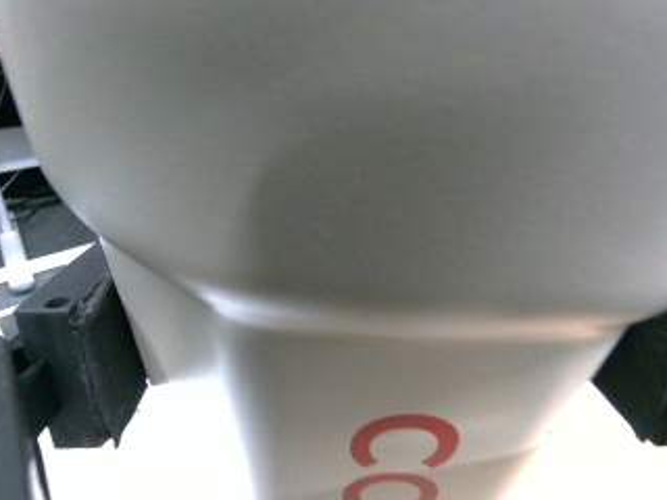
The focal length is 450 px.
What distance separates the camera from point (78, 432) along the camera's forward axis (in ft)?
0.249

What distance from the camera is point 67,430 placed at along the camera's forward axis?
0.076 m

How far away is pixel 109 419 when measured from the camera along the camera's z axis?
7.6 cm

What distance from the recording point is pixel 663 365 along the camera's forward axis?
0.247ft

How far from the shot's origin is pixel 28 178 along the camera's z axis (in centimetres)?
176.1

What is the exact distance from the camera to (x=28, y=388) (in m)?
0.067

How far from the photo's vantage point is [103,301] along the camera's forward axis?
0.073 m

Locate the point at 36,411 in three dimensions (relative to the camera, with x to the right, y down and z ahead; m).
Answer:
(-0.046, 0.025, 0.069)

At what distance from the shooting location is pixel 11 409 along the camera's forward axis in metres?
0.058

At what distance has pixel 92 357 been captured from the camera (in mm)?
71

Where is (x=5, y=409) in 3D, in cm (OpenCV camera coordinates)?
(-4.3, 2.1, 5.8)
